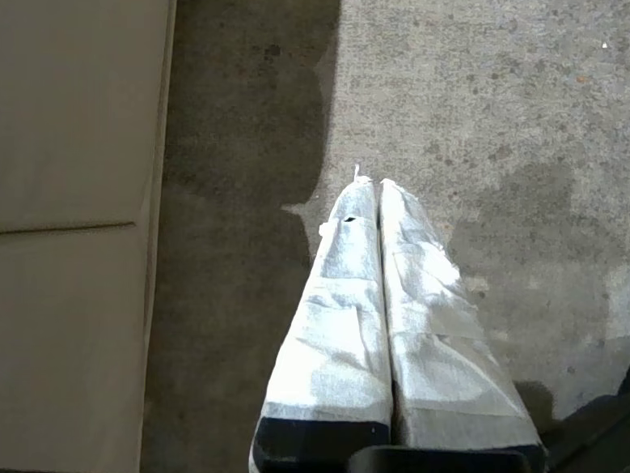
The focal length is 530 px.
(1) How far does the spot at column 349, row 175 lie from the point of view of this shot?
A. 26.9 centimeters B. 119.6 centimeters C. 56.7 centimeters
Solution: C
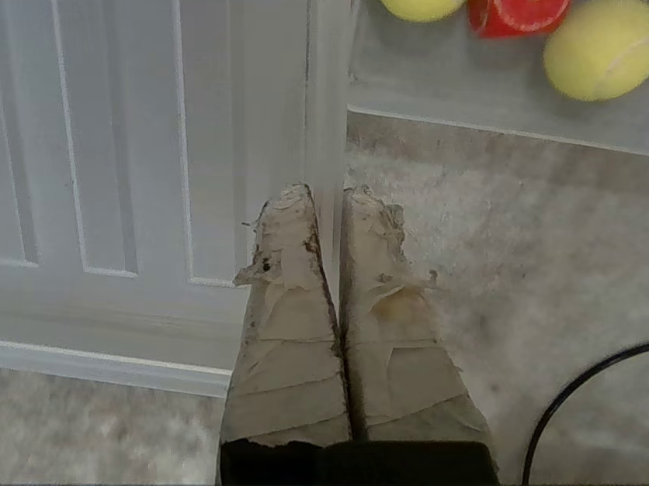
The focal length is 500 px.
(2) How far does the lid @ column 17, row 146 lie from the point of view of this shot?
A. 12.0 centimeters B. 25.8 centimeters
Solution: B
